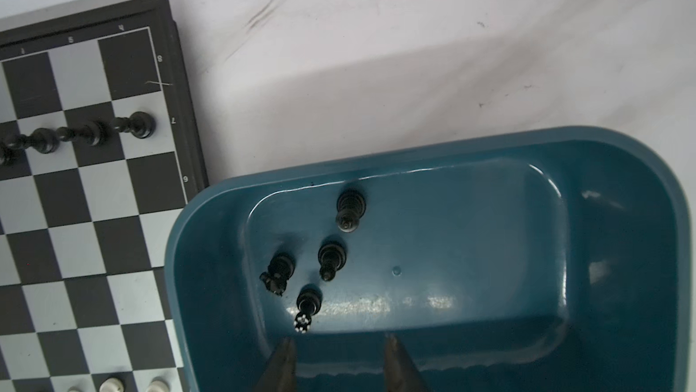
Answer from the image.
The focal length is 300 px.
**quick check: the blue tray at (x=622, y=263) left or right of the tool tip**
Right.

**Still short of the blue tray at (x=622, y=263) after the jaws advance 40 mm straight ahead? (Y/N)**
Y.

